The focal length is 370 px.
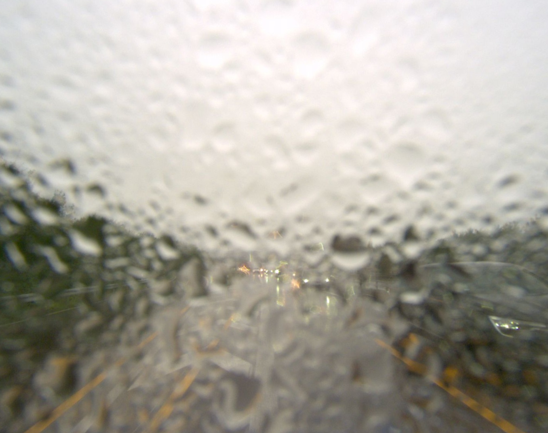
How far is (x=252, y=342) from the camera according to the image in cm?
801

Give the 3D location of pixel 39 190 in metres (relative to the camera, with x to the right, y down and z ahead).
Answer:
(-13.66, -1.43, 21.44)

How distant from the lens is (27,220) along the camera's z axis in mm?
20633

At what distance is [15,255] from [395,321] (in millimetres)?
21288

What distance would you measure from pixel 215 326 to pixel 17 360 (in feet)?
16.4

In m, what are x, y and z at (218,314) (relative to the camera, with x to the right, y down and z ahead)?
(-2.08, 3.64, 13.13)

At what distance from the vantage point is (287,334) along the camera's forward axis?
874 cm

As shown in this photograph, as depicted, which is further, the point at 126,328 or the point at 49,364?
the point at 126,328

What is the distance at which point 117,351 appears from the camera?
739 cm

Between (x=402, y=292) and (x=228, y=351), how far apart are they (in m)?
3.69

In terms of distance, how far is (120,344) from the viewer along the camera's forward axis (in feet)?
26.3

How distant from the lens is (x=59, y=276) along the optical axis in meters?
24.8

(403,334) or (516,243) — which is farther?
(516,243)

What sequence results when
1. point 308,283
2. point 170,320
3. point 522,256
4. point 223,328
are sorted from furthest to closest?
point 522,256 > point 308,283 > point 170,320 > point 223,328

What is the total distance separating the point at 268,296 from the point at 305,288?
4.77 metres

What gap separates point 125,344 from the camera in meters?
8.09

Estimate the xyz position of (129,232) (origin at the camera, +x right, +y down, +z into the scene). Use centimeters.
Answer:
(-1783, 208, 4476)

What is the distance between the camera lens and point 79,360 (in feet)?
21.3

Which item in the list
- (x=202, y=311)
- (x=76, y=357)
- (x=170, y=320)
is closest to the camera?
(x=76, y=357)

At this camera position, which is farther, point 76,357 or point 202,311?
point 202,311

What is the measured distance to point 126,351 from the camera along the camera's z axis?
7.42 meters

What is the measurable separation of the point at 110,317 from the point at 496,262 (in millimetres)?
57430

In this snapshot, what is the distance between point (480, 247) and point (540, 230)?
51.8ft
